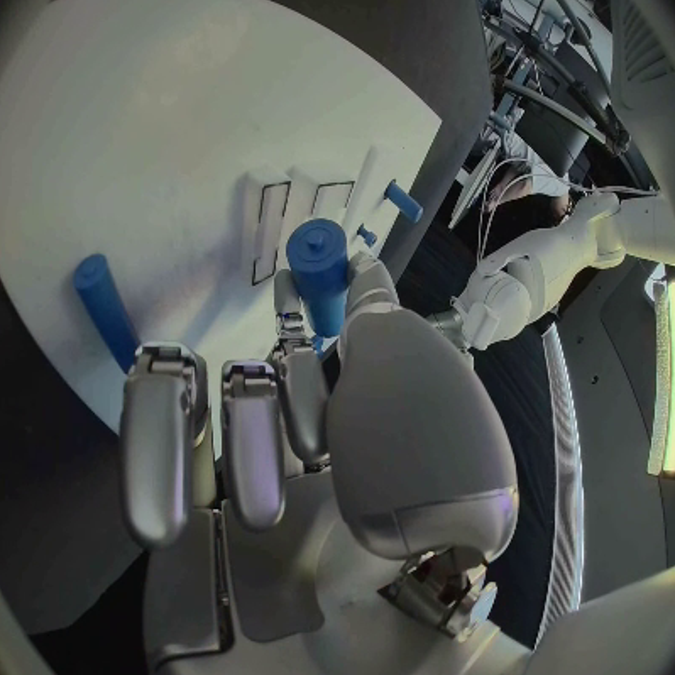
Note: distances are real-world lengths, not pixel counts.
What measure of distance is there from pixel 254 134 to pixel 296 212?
4.5 cm

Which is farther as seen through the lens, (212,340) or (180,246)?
(212,340)

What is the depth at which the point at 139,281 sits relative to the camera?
0.08 m

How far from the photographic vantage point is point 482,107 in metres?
0.34

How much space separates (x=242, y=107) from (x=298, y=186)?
0.05 metres

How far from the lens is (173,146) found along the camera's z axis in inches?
2.42

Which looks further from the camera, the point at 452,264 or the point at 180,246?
the point at 452,264

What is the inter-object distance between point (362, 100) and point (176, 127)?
0.12 m

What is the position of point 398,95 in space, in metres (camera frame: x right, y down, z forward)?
(0.050, -0.160, 0.144)

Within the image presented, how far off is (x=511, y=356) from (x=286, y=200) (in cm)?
213.6

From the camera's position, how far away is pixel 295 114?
96 millimetres

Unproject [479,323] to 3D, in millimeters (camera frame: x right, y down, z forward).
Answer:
(213, -16, 303)

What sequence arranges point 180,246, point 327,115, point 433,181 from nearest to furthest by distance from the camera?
point 180,246, point 327,115, point 433,181

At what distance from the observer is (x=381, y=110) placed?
0.467ft

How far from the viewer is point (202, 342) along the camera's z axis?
14.3cm

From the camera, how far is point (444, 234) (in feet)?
6.24

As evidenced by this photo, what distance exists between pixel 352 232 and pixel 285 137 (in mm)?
130

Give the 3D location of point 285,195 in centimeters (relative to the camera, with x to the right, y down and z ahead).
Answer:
(-2.8, -6.1, 11.1)

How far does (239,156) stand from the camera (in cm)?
8.8

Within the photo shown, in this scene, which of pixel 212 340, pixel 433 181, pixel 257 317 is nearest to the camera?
pixel 212 340

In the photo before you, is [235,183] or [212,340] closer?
[235,183]

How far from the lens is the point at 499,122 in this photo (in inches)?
30.90

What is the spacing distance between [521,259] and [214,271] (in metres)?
0.39
